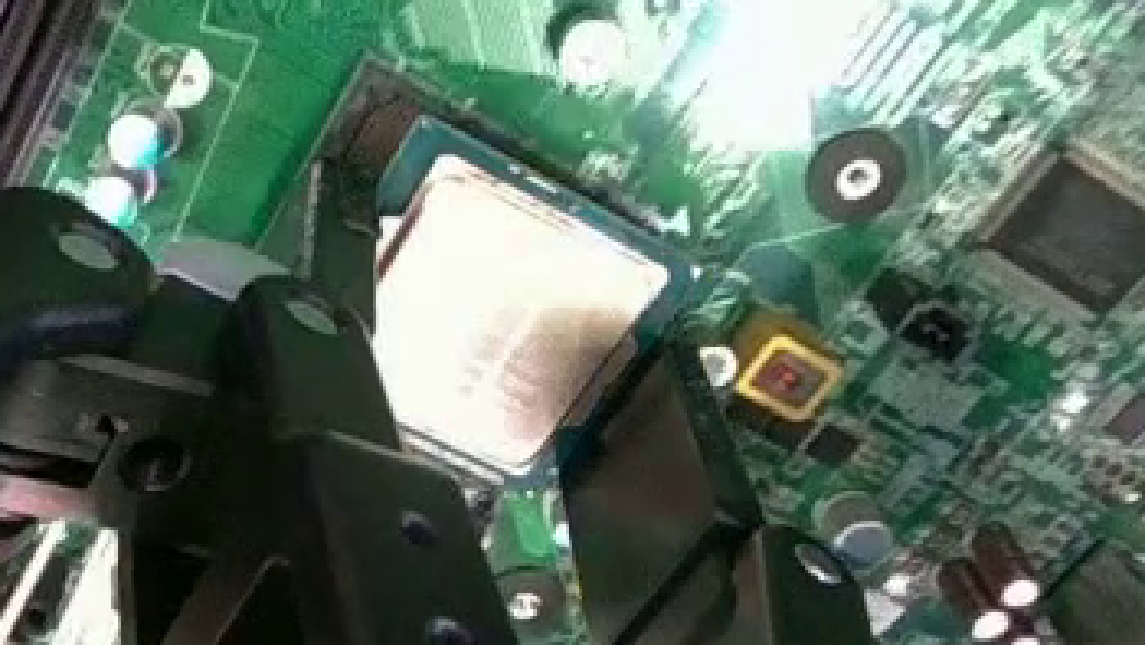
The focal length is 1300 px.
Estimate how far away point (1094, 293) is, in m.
0.16
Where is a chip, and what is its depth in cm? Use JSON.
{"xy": [1071, 224], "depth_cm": 15.8}
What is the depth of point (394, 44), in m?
0.15
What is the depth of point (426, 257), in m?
0.14
